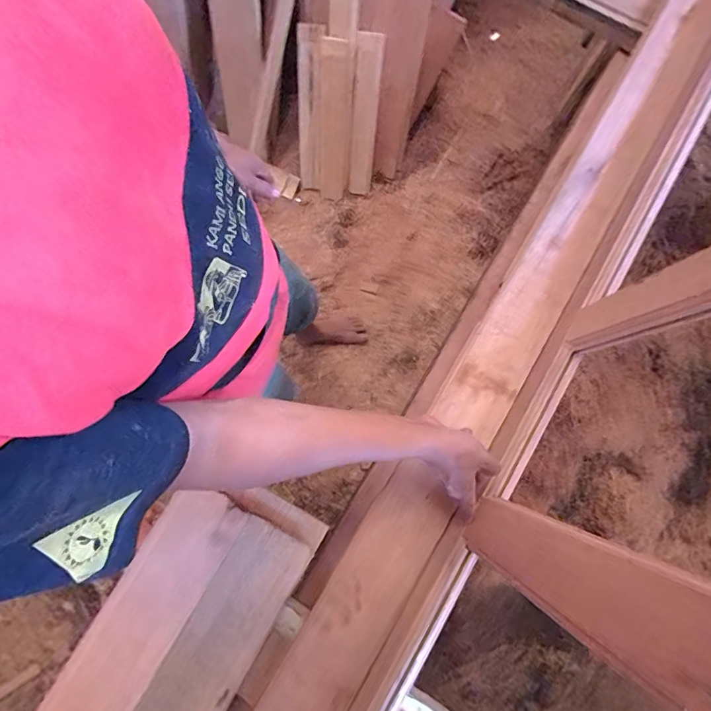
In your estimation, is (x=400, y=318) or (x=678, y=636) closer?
(x=678, y=636)

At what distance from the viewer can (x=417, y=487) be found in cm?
63.8

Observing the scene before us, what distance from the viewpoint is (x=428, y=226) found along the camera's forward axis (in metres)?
1.606

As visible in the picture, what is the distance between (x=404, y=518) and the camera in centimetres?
63.7

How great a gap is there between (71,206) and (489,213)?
1.571m

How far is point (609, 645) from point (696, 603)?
0.209 ft

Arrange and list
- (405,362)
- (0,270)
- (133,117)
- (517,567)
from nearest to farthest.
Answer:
1. (0,270)
2. (133,117)
3. (517,567)
4. (405,362)

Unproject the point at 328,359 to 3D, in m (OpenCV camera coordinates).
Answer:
(-0.097, 0.016, 1.572)

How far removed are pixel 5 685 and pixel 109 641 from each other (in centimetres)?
131.4

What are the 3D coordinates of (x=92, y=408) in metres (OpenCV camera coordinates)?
(-0.146, 0.029, 0.241)

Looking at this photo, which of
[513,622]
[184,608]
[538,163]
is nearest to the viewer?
[184,608]

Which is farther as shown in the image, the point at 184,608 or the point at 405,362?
the point at 405,362

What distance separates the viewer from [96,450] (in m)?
0.258

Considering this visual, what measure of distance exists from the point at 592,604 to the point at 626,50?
1142 mm

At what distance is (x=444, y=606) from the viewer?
0.569 m

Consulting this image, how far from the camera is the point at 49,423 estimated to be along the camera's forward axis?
212 millimetres

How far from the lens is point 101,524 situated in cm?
29.2

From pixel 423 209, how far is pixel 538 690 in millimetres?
1486

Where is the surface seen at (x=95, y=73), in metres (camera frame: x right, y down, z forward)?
(-0.125, -0.136, 0.209)

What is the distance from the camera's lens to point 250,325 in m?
0.430

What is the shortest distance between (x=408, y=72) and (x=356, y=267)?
63.0cm

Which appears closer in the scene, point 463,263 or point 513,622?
point 513,622

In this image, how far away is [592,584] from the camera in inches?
12.21
